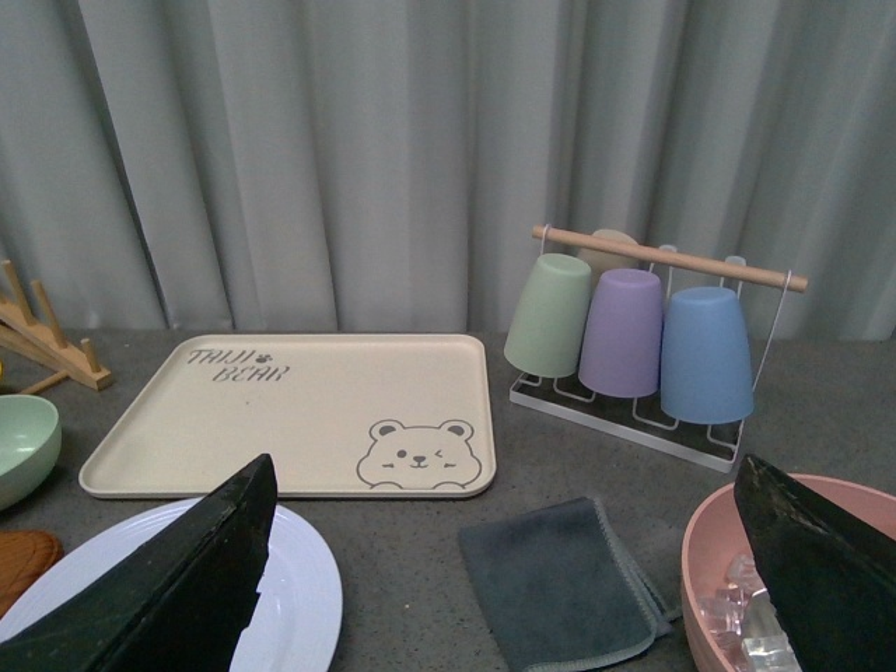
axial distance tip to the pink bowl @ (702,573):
17.4 centimetres
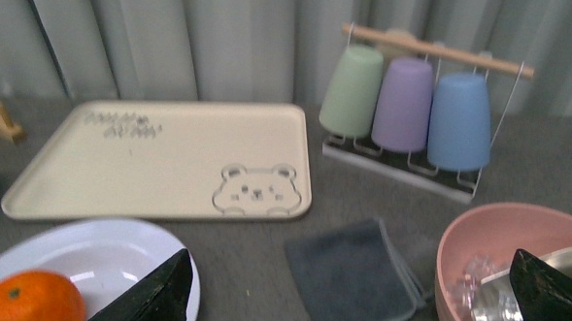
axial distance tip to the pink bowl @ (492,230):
24.3 centimetres
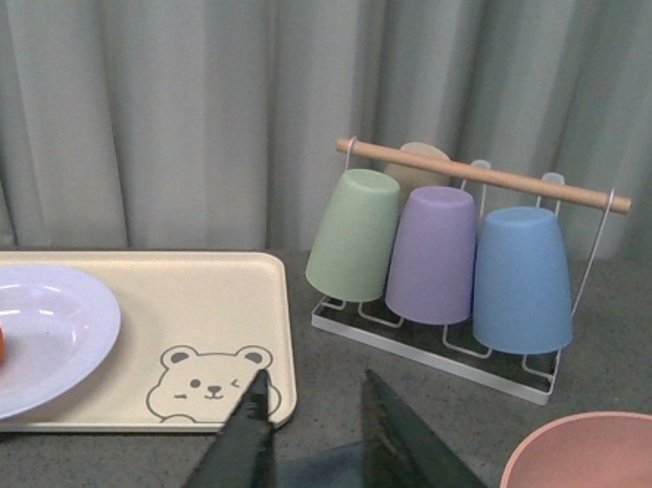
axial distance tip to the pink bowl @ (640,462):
18.6 centimetres
